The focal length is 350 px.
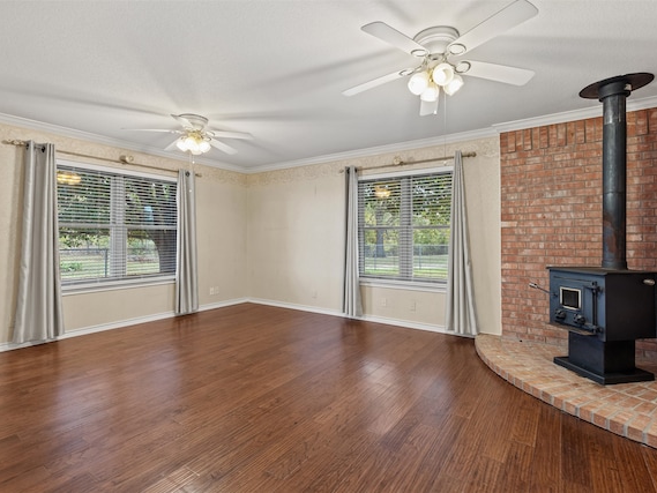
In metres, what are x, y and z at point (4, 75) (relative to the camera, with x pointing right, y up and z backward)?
(-2.67, 1.41, -2.87)

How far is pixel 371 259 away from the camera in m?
5.40

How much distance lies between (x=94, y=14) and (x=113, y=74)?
0.81 metres

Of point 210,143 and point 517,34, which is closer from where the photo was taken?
point 517,34

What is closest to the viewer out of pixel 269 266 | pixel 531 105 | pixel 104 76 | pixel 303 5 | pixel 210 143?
pixel 303 5

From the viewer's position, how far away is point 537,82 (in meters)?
3.00

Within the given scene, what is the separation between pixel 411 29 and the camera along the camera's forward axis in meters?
2.24

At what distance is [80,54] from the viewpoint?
99.3 inches

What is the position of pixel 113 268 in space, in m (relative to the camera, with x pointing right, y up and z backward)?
(-3.05, -0.31, -4.94)

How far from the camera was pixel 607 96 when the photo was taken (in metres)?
3.03

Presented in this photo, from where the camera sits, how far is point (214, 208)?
6.17 meters

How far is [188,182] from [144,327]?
2.33 metres

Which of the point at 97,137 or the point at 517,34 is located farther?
the point at 97,137

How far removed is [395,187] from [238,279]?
347cm

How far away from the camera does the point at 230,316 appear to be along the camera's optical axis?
5512mm

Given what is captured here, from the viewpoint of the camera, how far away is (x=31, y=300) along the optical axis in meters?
4.02

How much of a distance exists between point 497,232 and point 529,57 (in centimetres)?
216

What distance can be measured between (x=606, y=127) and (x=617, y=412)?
7.70 feet

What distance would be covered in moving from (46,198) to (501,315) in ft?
18.3

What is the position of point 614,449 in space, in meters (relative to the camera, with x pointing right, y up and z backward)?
(1.73, -1.23, -2.09)

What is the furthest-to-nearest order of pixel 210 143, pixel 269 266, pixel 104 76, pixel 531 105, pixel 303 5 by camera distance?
pixel 269 266, pixel 210 143, pixel 531 105, pixel 104 76, pixel 303 5

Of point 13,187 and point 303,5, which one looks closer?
point 303,5

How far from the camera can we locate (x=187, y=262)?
554cm
